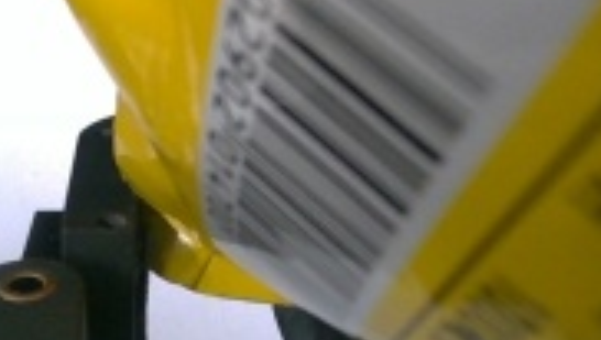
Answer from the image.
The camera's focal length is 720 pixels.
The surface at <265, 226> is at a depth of 8 cm.
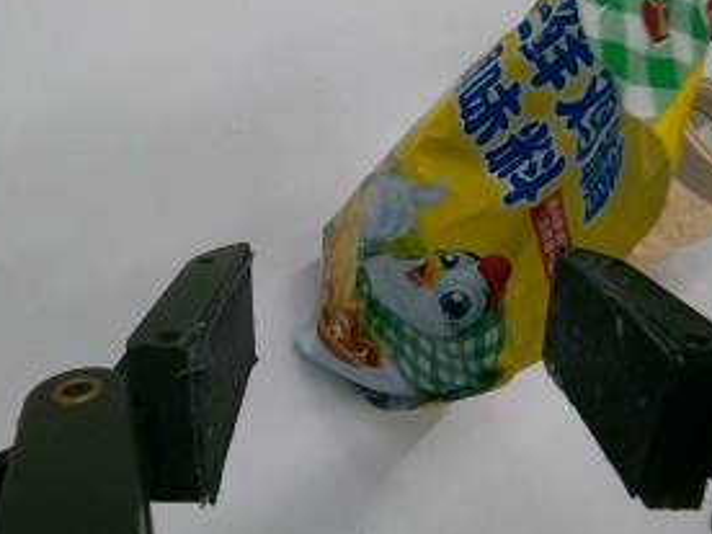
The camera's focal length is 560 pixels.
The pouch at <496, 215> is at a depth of 17 cm.
